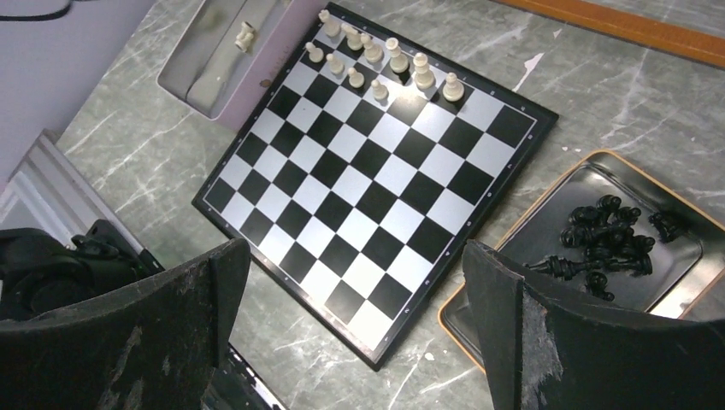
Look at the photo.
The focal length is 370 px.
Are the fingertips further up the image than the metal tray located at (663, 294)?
Yes.
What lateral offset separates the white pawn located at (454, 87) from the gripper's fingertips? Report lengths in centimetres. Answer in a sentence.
It comes to 8.4 centimetres right.
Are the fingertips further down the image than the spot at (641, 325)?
No.
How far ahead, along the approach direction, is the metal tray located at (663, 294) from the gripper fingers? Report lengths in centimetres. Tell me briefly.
Close to 5.2 centimetres.
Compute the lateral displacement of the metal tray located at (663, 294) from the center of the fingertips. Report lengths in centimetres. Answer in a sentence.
It comes to 24.0 centimetres right.
